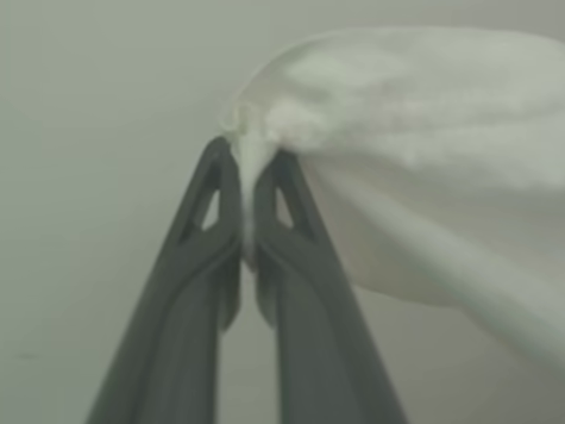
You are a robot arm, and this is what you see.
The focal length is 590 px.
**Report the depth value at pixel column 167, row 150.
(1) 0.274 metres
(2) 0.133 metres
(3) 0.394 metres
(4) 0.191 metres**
1

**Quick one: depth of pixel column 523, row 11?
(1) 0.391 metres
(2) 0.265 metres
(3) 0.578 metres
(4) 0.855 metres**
2

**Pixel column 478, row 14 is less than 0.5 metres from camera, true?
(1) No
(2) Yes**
2

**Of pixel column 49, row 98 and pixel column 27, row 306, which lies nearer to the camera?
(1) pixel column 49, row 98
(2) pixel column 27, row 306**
1

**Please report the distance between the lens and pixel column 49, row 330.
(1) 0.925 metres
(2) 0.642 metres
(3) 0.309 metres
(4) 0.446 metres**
3

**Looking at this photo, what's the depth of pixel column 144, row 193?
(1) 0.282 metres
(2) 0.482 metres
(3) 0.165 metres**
1

